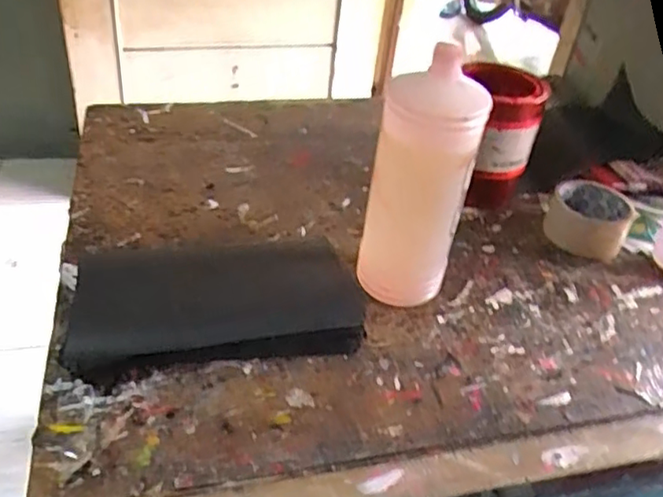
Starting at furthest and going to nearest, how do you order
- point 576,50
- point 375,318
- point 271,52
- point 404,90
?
point 271,52, point 576,50, point 375,318, point 404,90

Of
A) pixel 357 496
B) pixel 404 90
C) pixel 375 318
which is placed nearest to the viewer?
pixel 357 496

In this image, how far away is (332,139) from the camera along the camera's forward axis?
2.813 ft

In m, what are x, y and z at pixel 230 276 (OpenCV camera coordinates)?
(-0.095, 0.026, 0.587)

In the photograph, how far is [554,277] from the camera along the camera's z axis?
2.155 feet

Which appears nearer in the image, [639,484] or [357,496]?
[357,496]

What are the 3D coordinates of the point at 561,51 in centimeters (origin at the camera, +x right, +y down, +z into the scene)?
(36.8, -31.5, 100.0)

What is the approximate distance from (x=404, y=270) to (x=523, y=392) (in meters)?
0.148

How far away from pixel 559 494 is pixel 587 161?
56.2 cm

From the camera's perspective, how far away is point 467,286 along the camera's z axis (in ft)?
2.069

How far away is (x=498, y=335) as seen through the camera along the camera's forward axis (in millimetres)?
579

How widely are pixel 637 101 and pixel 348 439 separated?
660 mm

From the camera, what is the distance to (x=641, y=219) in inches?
29.28

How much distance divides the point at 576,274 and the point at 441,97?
0.955 ft

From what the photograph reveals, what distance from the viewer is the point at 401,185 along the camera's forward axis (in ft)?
1.733

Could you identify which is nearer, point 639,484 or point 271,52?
point 639,484

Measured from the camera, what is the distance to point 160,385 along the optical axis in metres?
0.497

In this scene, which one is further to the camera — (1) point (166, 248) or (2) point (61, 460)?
(1) point (166, 248)

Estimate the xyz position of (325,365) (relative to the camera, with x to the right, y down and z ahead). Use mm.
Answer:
(-5, 99, 529)

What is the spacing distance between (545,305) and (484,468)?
0.247 meters

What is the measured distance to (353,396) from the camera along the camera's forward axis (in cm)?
50.6

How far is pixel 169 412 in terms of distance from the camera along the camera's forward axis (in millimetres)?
478

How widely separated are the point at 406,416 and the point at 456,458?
0.082 m
